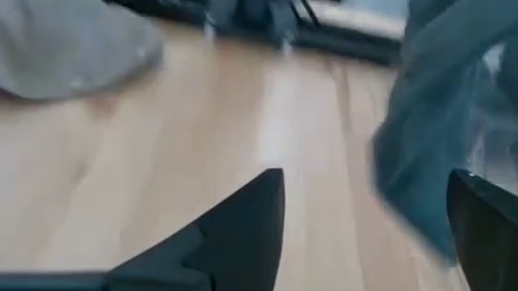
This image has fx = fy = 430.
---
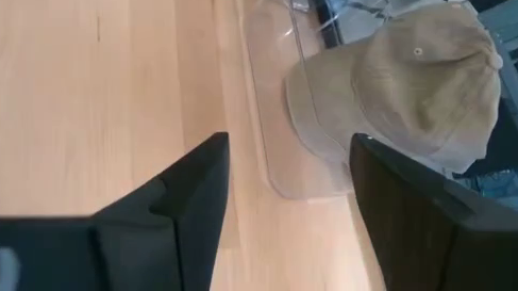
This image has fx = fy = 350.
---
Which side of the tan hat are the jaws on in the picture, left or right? left
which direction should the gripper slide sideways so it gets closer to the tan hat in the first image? left
